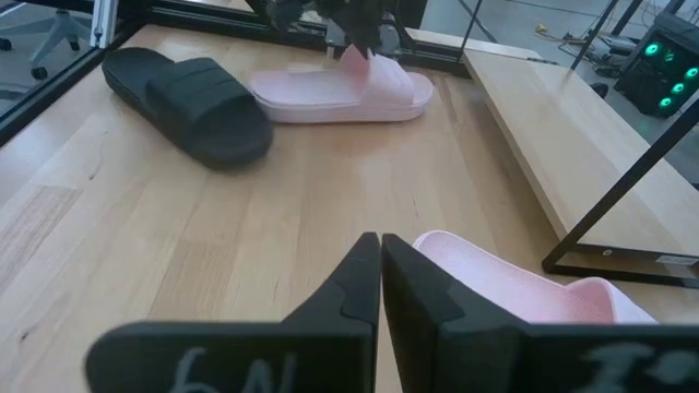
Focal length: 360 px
Turn this picture upside down. Is the pink slide at <365, 92> then on the right or left of the black slide at <186, 94>? Left
Would a gripper entering from the right border of the photo reach the black slide at <186, 94> sooner than one entering from the left border? No
